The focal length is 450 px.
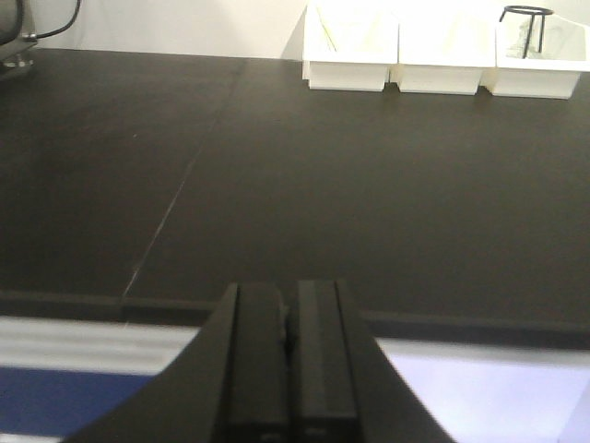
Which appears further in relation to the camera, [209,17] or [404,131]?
[209,17]

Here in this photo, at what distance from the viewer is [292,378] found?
0.08 metres

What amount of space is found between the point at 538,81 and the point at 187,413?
85.3 cm

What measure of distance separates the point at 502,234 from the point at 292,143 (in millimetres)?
275

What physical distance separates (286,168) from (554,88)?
52.9 cm

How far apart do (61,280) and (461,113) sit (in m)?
0.60

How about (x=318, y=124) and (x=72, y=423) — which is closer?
(x=72, y=423)

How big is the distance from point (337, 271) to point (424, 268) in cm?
7.4

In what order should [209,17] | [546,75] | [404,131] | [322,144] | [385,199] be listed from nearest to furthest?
[385,199], [322,144], [404,131], [546,75], [209,17]

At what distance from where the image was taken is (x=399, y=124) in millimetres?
663

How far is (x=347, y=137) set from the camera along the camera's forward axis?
2.018 feet

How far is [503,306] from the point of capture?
1.151 feet

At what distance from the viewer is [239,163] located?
540 millimetres

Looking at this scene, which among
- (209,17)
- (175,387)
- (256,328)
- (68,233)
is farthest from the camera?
(209,17)

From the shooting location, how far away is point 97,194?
473 millimetres

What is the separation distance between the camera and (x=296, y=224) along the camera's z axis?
1.425ft

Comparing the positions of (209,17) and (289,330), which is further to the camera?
(209,17)

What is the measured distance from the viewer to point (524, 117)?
0.72 metres

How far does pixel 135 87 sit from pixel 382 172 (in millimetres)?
471

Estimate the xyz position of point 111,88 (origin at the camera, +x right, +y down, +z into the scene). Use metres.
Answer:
(-0.291, -0.189, 0.762)

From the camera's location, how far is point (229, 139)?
598 millimetres

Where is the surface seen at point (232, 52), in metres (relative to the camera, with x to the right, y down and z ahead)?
(-0.117, -0.326, 0.995)

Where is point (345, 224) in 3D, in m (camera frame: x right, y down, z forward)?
(0.056, 0.022, 0.436)
